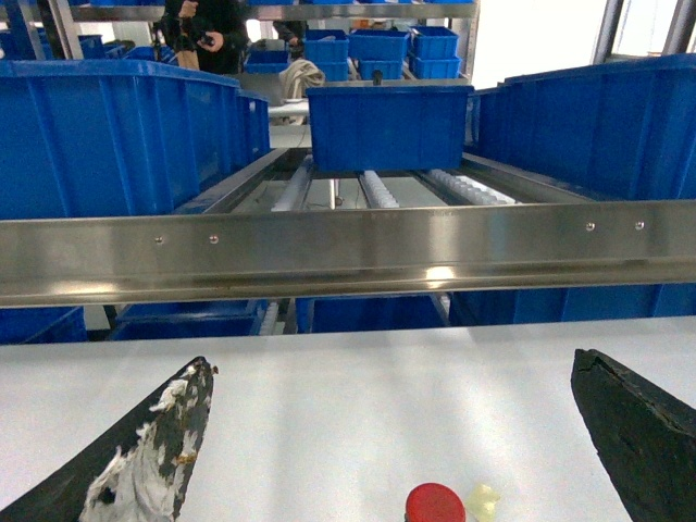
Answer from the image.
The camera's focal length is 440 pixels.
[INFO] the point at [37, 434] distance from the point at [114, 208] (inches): 9
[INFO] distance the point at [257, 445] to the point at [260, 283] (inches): 7
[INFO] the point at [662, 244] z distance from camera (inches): 20
